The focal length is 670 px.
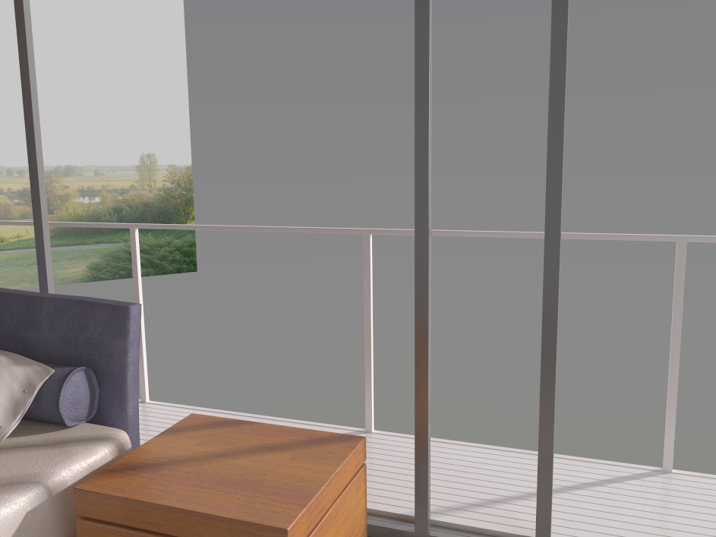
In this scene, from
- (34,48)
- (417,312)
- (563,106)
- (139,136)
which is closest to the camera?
(563,106)

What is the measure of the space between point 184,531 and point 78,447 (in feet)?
1.79

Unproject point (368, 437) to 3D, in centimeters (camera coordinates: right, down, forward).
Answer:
(5, 82, 327)

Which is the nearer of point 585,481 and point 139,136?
point 585,481

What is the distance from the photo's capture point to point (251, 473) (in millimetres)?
1836

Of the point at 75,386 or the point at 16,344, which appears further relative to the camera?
the point at 16,344

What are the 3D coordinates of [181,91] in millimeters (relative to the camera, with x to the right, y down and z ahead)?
(-5835, -5835, 22087)

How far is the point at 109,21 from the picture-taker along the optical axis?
20.7 meters

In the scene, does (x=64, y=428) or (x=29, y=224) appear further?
(x=29, y=224)

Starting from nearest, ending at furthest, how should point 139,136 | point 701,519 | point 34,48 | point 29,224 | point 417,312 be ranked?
point 417,312 → point 701,519 → point 29,224 → point 34,48 → point 139,136

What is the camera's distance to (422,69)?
2.20 m

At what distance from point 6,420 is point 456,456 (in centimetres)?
186

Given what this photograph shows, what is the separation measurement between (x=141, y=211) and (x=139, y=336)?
20.8 metres

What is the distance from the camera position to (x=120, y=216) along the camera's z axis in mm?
21614

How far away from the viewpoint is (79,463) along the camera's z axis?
76.0 inches

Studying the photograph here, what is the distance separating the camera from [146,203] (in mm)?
21991

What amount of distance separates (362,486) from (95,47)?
70.7ft

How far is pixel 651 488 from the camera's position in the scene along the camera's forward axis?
2.75 m

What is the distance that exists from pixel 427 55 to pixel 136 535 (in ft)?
5.43

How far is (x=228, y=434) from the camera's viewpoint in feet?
6.88

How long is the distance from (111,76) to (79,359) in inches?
819

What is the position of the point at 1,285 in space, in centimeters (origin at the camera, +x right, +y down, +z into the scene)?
(-1074, 53, 2010)

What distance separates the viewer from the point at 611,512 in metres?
2.57
